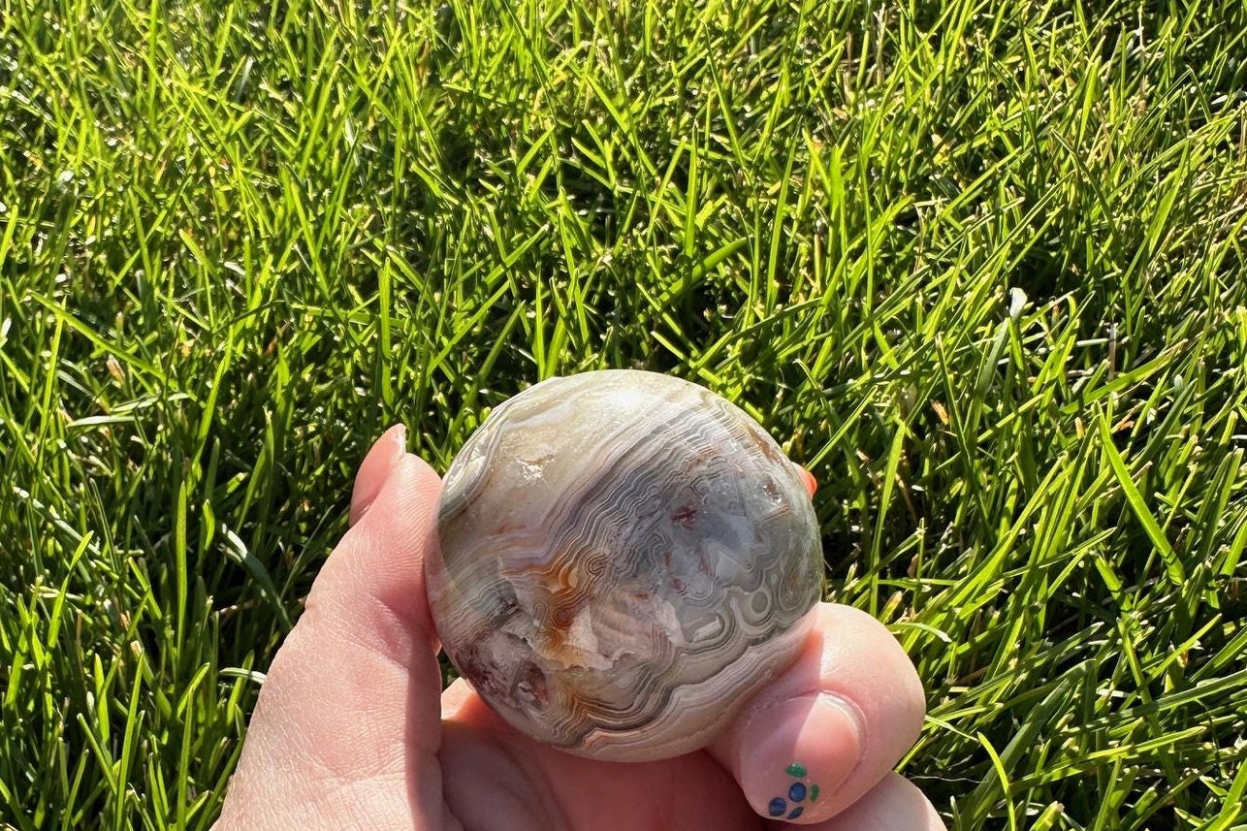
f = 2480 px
1. Planning a pinch grasp on the crazy lace agate sphere at pixel (623, 564): how wide is it?
~0.050 m.
2. distance camera the crazy lace agate sphere at pixel (623, 564)
~0.308 m.
